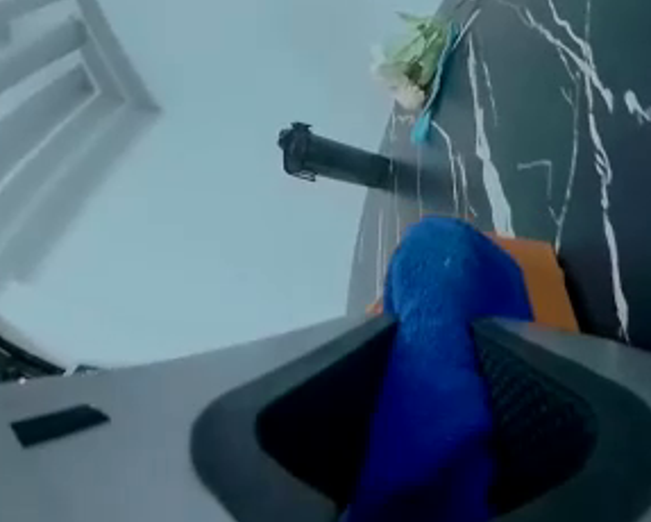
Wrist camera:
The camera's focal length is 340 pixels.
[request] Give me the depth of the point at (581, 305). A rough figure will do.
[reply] around 135 millimetres
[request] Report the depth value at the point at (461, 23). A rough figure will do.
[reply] around 357 millimetres
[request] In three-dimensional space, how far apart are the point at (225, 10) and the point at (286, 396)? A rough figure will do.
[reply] around 1417 millimetres
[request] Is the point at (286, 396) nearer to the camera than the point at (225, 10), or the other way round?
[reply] the point at (286, 396)
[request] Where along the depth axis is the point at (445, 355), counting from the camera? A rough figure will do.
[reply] around 96 millimetres
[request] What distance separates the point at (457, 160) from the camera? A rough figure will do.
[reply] around 312 millimetres
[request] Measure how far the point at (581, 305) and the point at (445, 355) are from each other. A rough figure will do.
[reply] around 92 millimetres
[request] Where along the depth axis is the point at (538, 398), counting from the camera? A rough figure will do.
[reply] around 70 millimetres
